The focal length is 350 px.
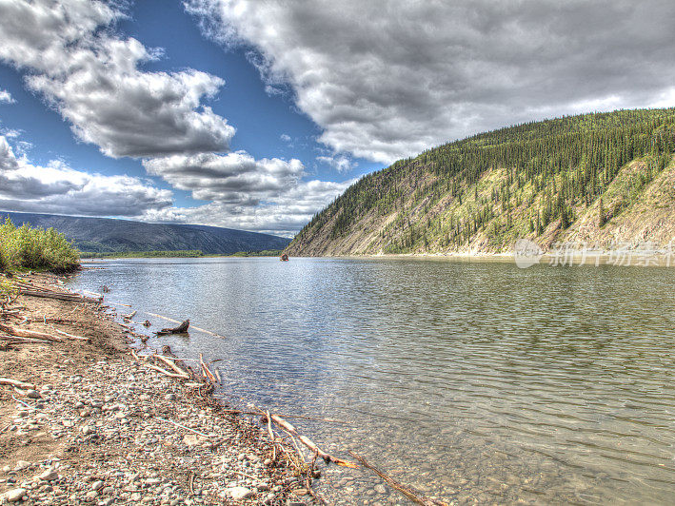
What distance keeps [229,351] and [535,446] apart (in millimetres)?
15297

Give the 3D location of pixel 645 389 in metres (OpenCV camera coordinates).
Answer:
(11.06, 4.92, 12.50)

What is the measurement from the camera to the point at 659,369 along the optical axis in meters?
14.3

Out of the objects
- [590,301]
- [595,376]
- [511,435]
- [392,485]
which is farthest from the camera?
[590,301]

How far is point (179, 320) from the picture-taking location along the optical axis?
97.2ft

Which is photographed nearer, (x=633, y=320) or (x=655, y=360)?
(x=655, y=360)

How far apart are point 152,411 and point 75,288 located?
49.1m

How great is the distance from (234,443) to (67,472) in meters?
3.57

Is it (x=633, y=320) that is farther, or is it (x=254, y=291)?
(x=254, y=291)

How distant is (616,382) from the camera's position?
521 inches

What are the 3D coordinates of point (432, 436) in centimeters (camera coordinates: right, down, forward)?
(270, 520, 997)

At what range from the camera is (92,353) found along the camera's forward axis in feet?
54.2

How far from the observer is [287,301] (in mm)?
39870

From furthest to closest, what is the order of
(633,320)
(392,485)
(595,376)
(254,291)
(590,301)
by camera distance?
(254,291), (590,301), (633,320), (595,376), (392,485)

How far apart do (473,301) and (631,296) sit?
1506 centimetres

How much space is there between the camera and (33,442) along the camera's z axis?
25.2 feet

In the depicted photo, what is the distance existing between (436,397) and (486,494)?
5.17 metres

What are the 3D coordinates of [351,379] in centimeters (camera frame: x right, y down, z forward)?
(61, 531, 1483)

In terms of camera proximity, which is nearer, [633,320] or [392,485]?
[392,485]

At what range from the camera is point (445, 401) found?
1216 cm

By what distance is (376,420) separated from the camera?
36.2ft

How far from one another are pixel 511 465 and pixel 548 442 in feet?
5.42

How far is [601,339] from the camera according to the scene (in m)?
19.3
